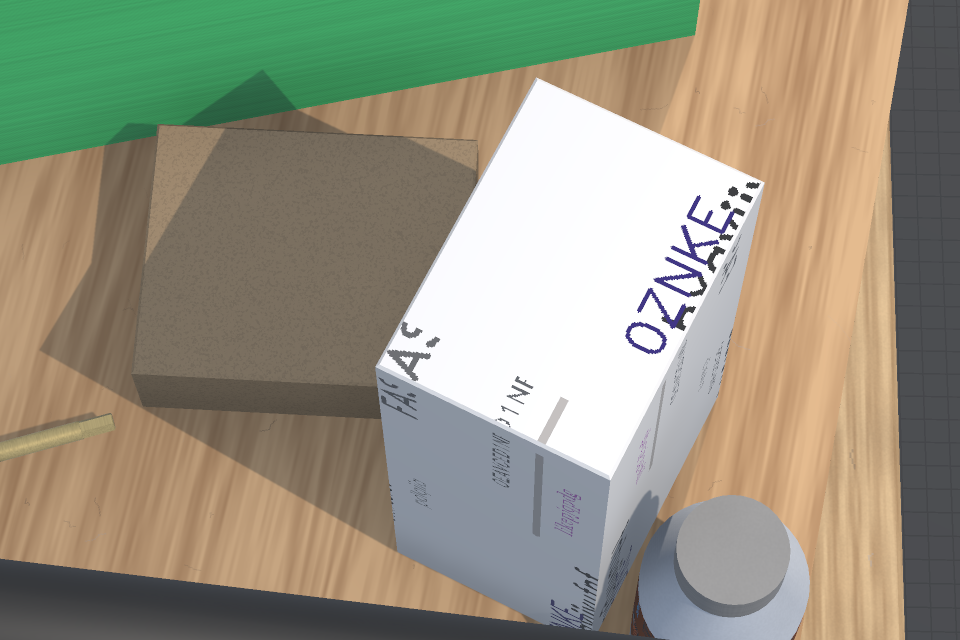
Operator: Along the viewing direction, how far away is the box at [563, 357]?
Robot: ~70.6 cm
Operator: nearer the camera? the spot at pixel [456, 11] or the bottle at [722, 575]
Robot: the bottle at [722, 575]
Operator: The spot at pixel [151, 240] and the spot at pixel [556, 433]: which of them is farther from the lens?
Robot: the spot at pixel [151, 240]
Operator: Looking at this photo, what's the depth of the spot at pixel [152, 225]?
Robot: ~86.5 cm
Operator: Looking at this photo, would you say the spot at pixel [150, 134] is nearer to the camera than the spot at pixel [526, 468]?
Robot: no
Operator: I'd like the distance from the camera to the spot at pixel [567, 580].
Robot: ~79.6 cm
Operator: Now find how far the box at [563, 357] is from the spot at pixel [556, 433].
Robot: ~2.0 cm
